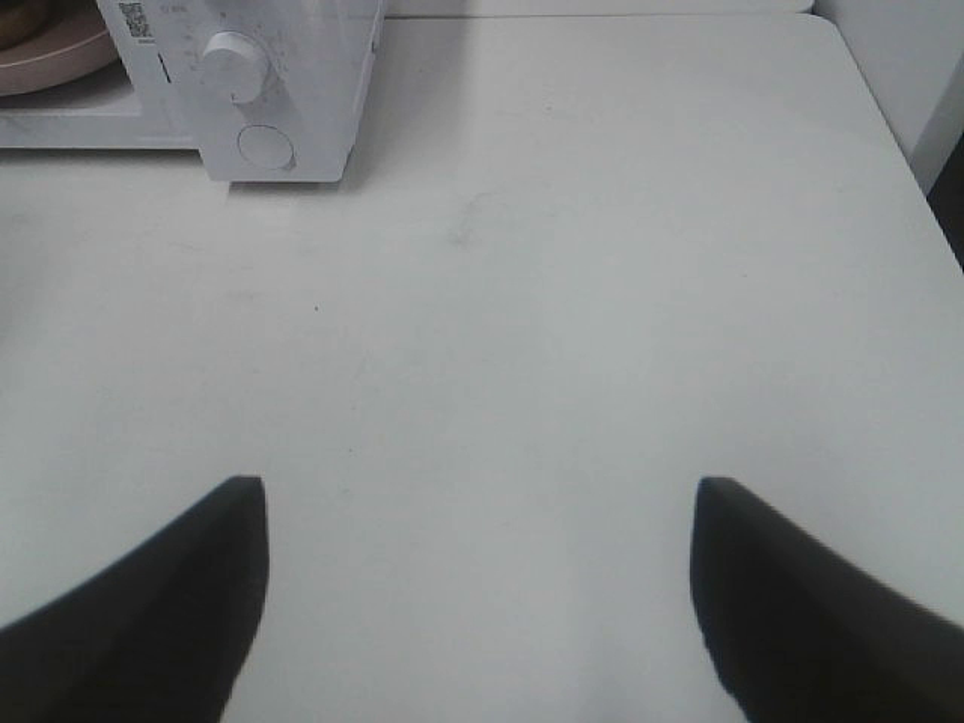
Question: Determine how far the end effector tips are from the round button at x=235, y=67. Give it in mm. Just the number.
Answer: 389

